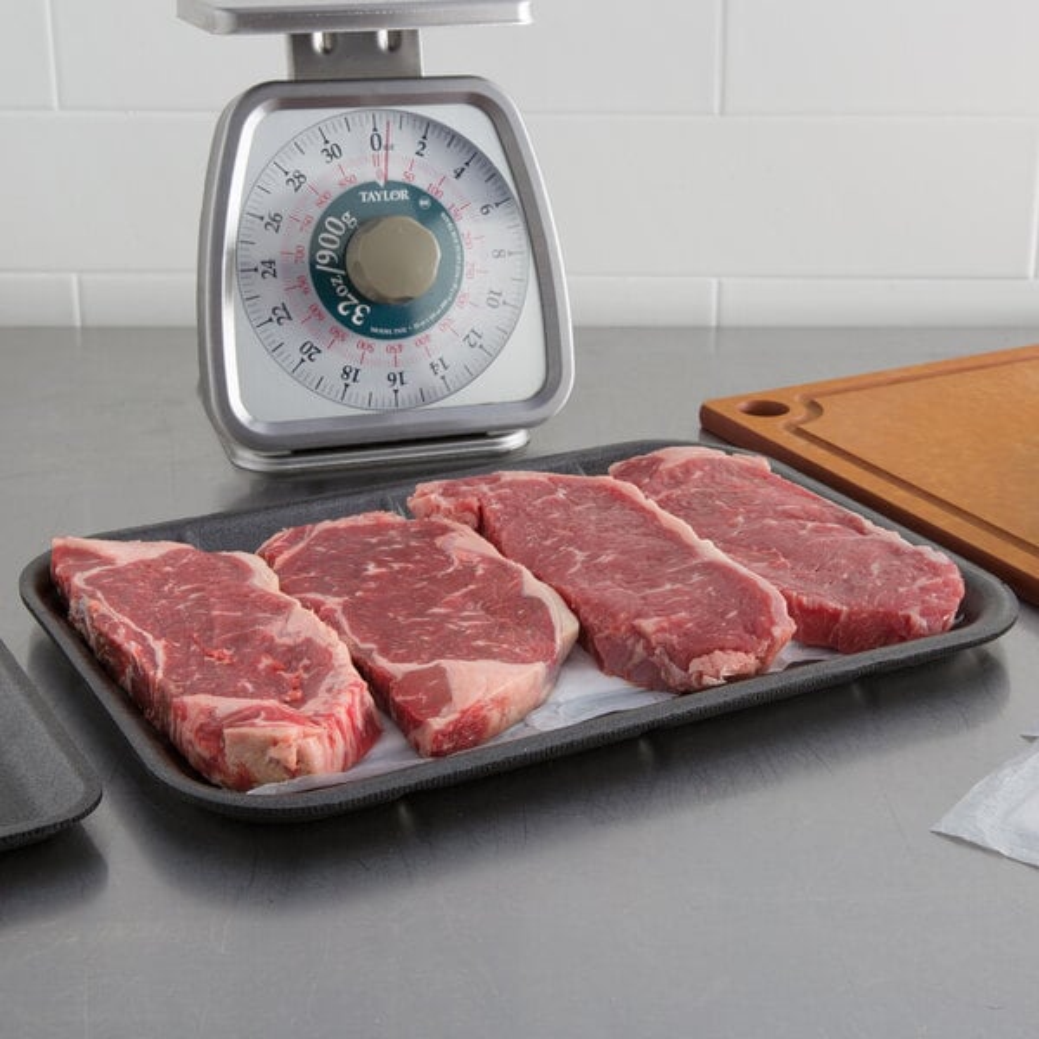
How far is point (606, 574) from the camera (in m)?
1.004
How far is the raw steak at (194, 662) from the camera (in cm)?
94.2
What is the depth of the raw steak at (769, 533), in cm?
102.9
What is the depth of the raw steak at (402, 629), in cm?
97.8
